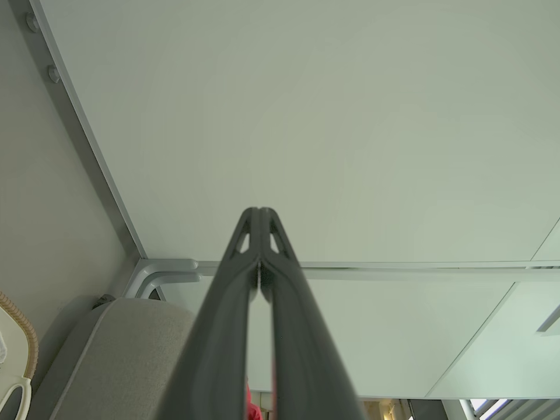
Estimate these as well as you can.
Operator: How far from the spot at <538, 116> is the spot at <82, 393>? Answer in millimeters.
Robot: Somewhere around 1097 mm.
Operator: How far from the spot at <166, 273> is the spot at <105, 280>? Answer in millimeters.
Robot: Somewhere around 182 mm.
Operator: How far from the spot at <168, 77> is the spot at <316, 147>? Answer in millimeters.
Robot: Somewhere around 353 mm.
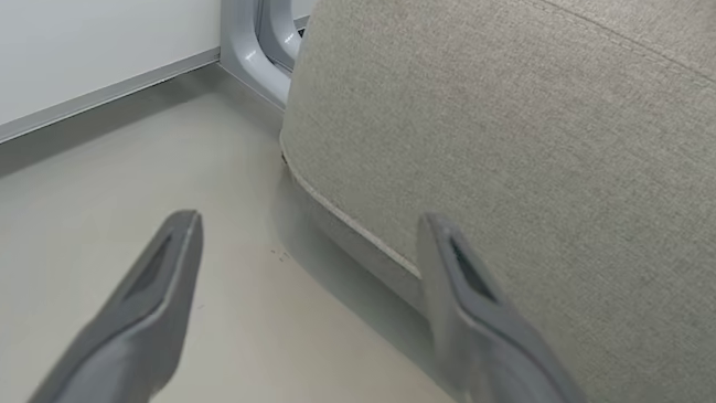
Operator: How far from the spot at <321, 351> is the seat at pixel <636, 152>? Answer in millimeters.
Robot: Somewhere around 323 mm.
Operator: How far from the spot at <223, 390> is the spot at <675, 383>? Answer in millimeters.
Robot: Somewhere around 342 mm.
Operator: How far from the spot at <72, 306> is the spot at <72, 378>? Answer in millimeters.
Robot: Somewhere around 477 mm.
